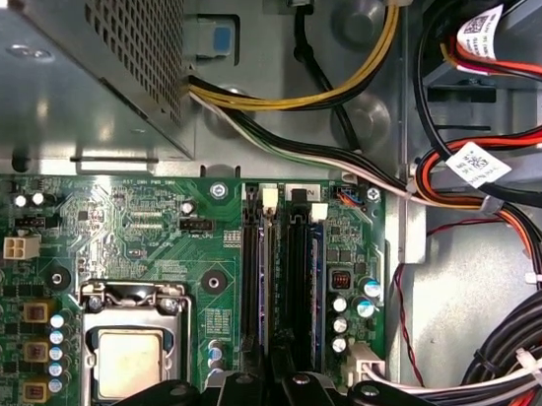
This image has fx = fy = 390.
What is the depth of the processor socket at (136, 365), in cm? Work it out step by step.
Physical size: about 3.0 cm
Edge pixels: (97, 365), (162, 365)
Size in the image = 162 - 97 = 65 px
Depth = focal length * physical size / size in the image = 390 * 3.0 / 65 = 18.0 cm
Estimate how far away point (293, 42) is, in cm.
19.7
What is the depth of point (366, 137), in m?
0.194
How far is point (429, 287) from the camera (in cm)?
19.7
